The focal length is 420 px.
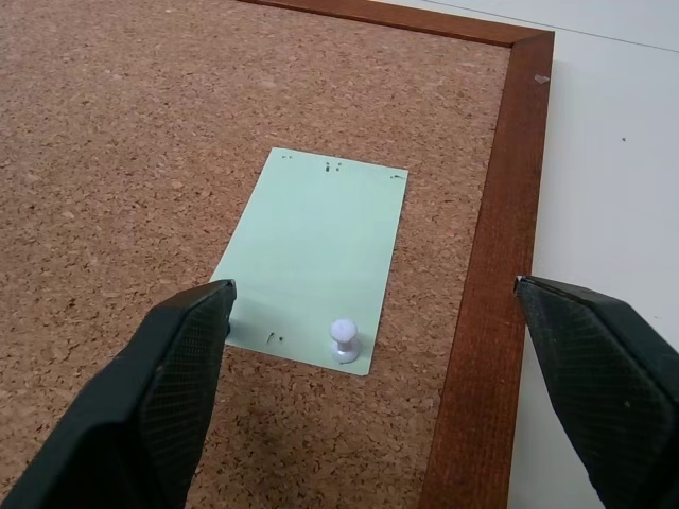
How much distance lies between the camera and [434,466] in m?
0.094

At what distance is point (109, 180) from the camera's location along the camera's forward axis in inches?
5.70

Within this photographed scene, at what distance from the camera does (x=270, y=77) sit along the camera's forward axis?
0.587ft

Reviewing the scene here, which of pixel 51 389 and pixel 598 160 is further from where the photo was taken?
pixel 598 160

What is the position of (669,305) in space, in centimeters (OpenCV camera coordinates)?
(10.2, 1.5, 12.5)

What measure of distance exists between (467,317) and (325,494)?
0.189ft

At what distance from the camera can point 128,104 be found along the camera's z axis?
0.168 m

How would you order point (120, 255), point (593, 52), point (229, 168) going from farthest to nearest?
point (593, 52)
point (229, 168)
point (120, 255)

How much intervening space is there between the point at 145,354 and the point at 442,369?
0.074m

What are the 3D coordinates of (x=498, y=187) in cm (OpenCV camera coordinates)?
(5.6, -2.3, 14.2)

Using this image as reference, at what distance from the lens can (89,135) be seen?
15.8 cm

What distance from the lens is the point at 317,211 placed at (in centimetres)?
13.8

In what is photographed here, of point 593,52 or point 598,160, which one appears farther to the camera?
point 593,52

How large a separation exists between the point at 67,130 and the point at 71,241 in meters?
0.057

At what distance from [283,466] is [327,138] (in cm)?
11.2

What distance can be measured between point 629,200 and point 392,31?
0.130 metres

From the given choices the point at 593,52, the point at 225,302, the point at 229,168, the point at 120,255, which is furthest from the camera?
the point at 593,52

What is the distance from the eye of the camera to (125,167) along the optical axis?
0.488 feet

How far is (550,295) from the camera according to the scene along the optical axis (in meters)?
0.089

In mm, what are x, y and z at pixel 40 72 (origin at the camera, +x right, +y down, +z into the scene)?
(-130, -81, 181)

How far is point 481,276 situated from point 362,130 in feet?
0.241

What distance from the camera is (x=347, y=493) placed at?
0.092 meters

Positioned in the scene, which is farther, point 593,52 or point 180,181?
point 593,52
